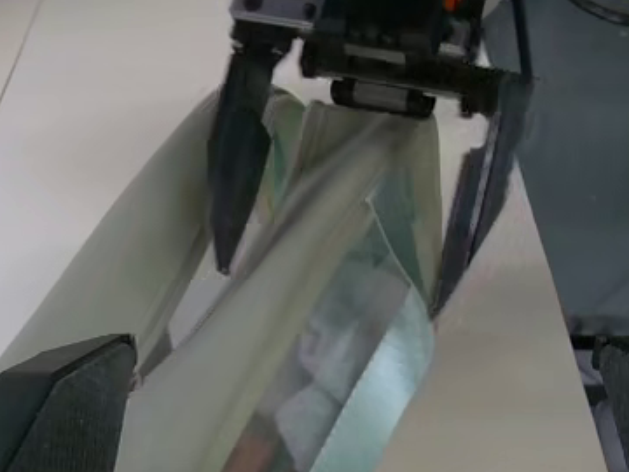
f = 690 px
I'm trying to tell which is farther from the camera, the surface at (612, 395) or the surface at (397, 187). surface at (397, 187)
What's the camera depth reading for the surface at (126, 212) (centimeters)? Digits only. 21.6
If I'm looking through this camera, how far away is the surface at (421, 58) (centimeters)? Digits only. 22.5
